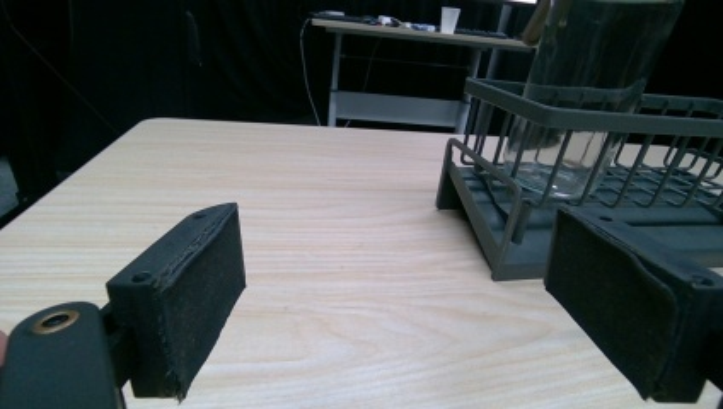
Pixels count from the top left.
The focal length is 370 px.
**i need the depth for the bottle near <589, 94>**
Approximately 19.4cm

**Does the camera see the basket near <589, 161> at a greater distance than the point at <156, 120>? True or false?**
False

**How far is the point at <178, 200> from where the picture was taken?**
Approximately 27.1cm

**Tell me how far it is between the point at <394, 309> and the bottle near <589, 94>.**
Approximately 15.2cm

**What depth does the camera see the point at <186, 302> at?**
Approximately 7.0cm

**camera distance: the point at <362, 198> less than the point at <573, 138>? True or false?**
False

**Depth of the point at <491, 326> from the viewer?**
Approximately 18.9cm

